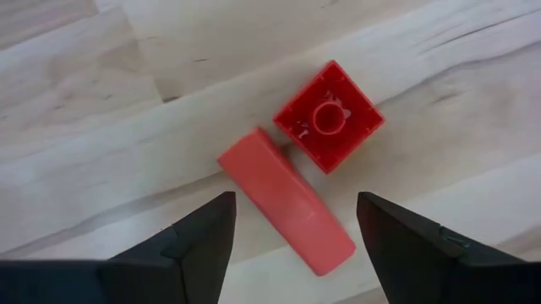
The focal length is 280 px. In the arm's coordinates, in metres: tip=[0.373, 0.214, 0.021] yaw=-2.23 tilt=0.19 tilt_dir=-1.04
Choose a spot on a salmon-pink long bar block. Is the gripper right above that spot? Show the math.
Salmon-pink long bar block: at (286, 200)
Going straight down, the gripper lands at: (294, 193)
Gap right in the image ≈ -0.003 m
Gap up in the image ≈ -0.002 m
Image right, in the arm's axes = (cos(yaw), sin(yaw)) = (cos(-2.23), sin(-2.23)) = (-0.612, -0.790)
Image up, in the arm's axes = (-sin(yaw), cos(yaw)) = (0.790, -0.612)
Move = gap right × image right + gap up × image up = -0.003 × (-0.612, -0.790) + (-0.002) × (0.790, -0.612) = (0.000, 0.004) m
New position = tip + move = (0.373, 0.214) + (0.000, 0.004) = (0.373, 0.218) m
Length of the move = √(0.000² + 0.004²) = 0.004 m
Lined up (within 0.02 m)? 0.004 < 0.02, so yes
